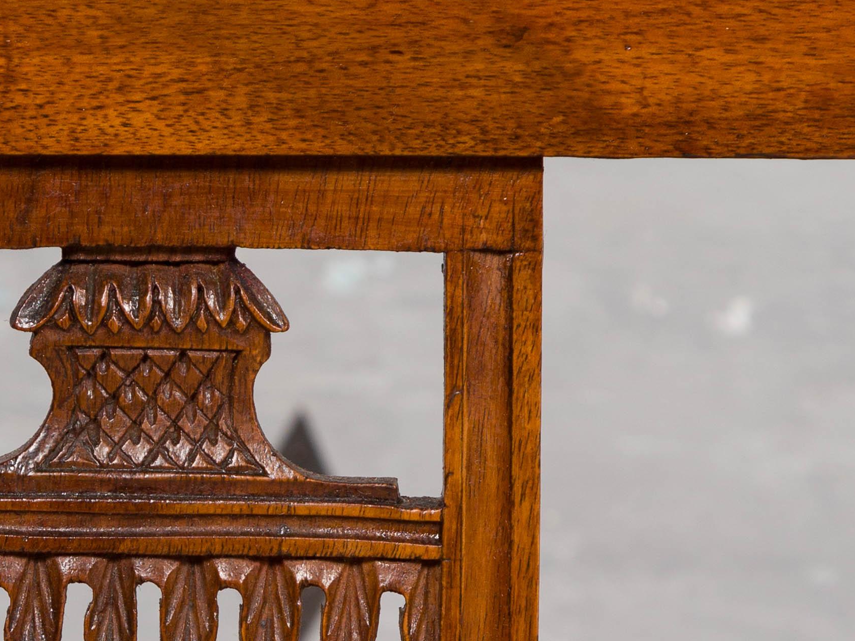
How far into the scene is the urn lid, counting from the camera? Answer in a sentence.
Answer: Looking through the camera, the urn lid is about 57.7cm away.
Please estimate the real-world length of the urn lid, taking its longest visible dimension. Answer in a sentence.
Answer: Based on the photo, the length of the urn lid is estimated at 4.3cm.
